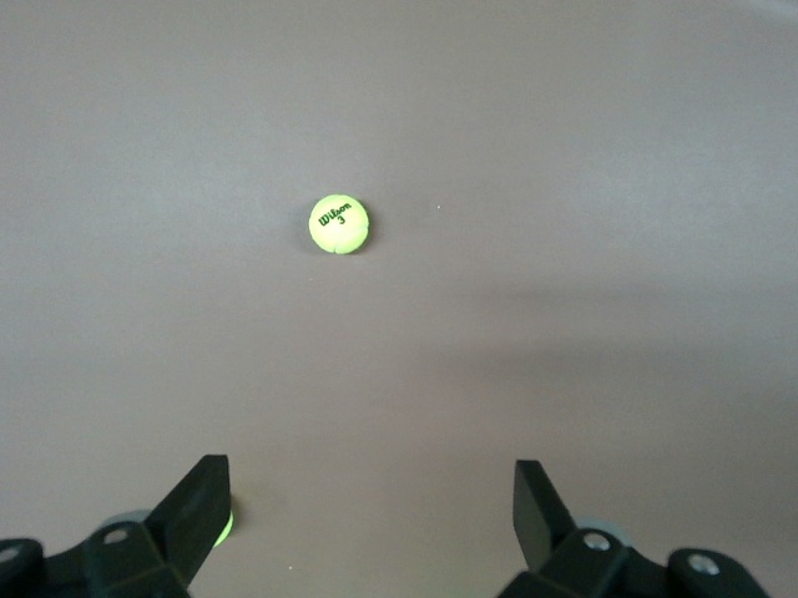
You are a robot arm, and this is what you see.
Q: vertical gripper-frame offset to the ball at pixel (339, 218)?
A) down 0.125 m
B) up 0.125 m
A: B
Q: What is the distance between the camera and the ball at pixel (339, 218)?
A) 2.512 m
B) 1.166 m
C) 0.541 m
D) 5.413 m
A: C
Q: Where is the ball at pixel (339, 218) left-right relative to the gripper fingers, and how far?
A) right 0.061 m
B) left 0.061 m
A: B
